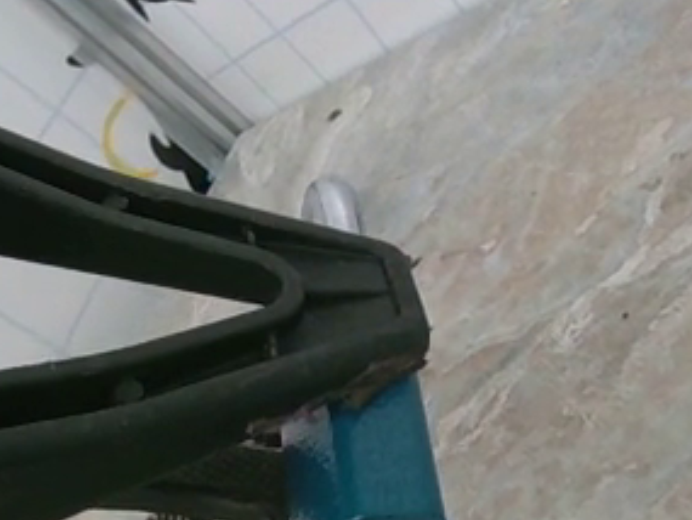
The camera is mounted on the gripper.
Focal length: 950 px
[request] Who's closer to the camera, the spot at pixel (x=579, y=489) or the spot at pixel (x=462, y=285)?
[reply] The spot at pixel (x=579, y=489)
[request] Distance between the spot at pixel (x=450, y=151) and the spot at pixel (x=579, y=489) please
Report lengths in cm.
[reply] Around 24.8 centimeters
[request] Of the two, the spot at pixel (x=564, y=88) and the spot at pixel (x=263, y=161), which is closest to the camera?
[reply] The spot at pixel (x=564, y=88)
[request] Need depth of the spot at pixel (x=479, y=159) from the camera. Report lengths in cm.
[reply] Around 48.5 centimeters
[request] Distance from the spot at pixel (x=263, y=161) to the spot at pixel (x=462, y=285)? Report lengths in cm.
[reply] Around 32.4 centimeters
